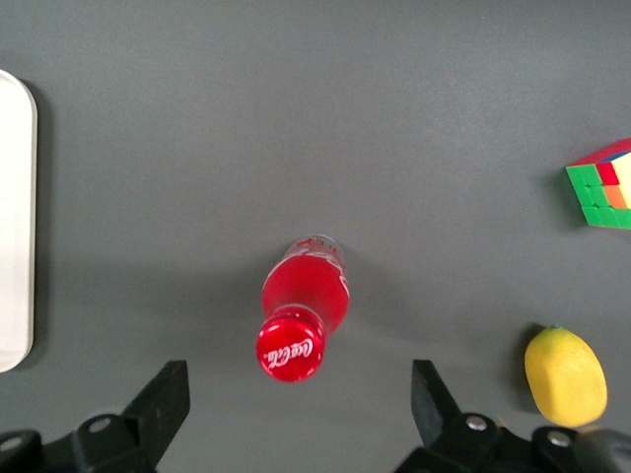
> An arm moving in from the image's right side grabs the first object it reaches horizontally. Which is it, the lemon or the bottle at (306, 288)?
the lemon
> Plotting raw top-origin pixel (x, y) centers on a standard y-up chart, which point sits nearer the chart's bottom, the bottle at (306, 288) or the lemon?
the bottle
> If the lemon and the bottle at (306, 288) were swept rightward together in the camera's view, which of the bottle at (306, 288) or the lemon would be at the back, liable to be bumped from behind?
the bottle
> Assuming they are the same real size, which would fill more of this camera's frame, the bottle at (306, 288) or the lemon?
the bottle
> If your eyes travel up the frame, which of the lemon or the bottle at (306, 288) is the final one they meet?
the bottle
